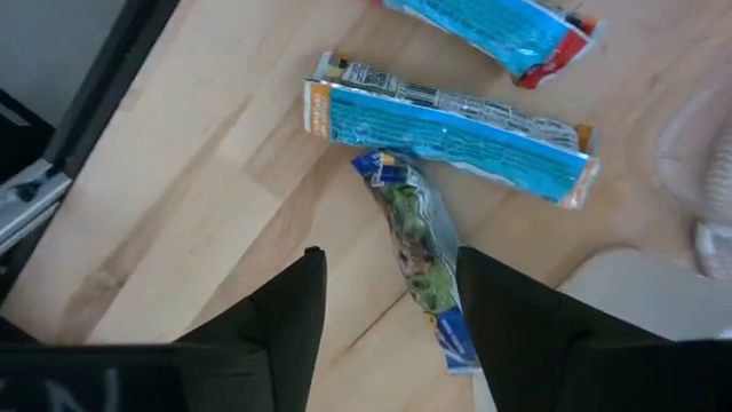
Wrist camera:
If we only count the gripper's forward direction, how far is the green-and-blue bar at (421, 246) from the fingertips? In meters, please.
Around 0.057 meters forward.
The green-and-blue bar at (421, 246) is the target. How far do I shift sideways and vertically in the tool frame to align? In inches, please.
It's 0.6 inches right and 0.9 inches down in the gripper's frame.
